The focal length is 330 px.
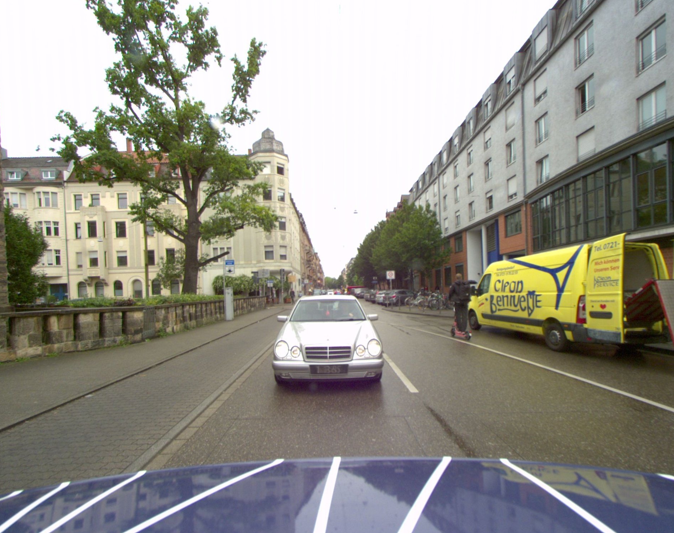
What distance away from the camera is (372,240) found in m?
59.4

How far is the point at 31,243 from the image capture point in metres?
13.1

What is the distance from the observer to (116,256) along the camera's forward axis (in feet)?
134

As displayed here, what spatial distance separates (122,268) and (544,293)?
4546cm

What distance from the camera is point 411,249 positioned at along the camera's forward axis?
3742 cm

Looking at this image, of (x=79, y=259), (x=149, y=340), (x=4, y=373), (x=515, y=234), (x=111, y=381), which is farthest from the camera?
(x=79, y=259)

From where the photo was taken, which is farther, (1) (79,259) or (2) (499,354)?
(1) (79,259)

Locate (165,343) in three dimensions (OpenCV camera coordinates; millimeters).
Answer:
(-5507, 2503, 10397)

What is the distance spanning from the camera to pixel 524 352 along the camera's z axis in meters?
8.47

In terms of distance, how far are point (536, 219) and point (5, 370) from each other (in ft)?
86.3

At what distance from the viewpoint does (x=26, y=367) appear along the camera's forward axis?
23.1 feet

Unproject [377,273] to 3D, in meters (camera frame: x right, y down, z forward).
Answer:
(7.87, 1.48, 61.81)

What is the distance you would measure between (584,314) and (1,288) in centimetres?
1498

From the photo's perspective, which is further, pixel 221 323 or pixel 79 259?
pixel 79 259

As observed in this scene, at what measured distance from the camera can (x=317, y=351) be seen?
472 centimetres

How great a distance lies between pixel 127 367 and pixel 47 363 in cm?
210

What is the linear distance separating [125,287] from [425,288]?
126ft

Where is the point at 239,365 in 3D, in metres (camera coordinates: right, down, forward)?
(-2.17, 2.25, 7.19)

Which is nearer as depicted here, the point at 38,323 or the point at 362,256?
the point at 38,323

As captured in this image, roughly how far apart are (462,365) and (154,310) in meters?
9.48

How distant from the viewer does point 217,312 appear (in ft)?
53.7

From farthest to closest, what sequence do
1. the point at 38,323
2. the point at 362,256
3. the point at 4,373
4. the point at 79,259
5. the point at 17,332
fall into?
the point at 362,256
the point at 79,259
the point at 38,323
the point at 17,332
the point at 4,373

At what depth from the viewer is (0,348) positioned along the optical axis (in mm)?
6763
